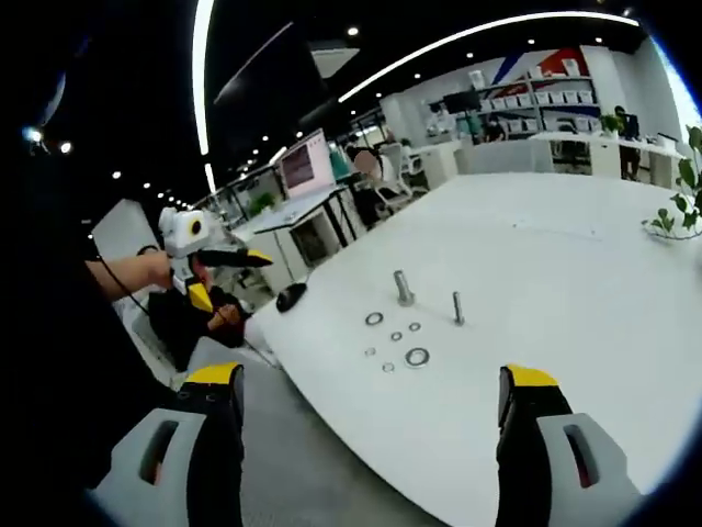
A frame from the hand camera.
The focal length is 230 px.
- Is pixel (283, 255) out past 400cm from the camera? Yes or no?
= No
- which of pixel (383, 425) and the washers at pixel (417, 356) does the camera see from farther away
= washers at pixel (417, 356)
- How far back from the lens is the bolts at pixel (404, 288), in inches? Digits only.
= 16.0
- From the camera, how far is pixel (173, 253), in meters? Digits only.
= 0.289
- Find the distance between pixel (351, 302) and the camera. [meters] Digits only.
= 0.490
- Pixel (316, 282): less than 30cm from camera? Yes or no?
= No
